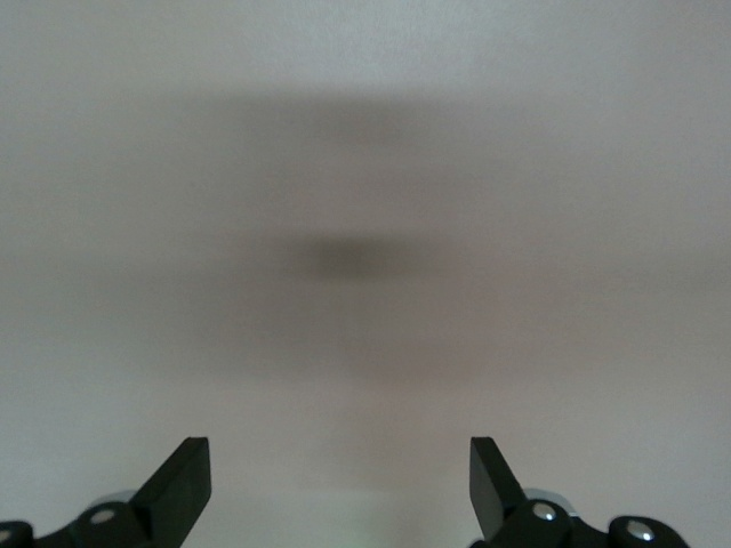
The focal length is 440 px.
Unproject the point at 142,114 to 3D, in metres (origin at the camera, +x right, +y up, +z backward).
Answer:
(-0.166, 0.120, -0.320)

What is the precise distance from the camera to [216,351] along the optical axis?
396 millimetres

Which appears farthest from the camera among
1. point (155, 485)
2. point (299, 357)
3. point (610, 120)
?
point (299, 357)

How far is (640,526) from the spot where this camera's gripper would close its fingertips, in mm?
98

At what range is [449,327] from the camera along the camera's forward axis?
1.257ft

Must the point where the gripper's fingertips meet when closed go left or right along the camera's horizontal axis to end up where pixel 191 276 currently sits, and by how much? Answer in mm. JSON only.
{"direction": "left", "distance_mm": 140}

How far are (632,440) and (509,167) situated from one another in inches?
11.49

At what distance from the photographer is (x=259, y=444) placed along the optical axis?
428mm

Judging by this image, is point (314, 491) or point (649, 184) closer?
point (649, 184)

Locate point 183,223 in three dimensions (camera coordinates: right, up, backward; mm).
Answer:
(-149, 45, -355)

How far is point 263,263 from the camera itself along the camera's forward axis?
36.8 centimetres

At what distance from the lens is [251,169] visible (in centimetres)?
33.7

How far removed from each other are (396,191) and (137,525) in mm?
281

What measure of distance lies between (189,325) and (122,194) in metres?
0.121

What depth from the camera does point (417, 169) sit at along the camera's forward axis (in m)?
0.336

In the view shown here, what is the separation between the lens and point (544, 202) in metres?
0.343

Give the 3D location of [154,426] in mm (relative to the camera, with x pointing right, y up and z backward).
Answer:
(-206, -142, -423)

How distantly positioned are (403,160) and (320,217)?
7.9 cm

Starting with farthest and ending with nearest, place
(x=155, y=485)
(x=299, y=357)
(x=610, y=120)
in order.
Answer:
1. (x=299, y=357)
2. (x=610, y=120)
3. (x=155, y=485)

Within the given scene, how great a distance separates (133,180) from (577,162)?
1.115 feet

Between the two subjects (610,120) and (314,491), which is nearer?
(610,120)

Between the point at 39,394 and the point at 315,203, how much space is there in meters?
0.325

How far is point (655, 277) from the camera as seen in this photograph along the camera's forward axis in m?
0.364

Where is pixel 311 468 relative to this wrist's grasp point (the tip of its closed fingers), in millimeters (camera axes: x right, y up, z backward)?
(-47, -127, -274)

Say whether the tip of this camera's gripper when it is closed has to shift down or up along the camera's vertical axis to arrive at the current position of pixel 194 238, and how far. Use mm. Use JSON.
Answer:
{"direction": "up", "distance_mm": 96}

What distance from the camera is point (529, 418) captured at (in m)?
0.412

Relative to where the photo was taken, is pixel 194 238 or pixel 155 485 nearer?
pixel 155 485
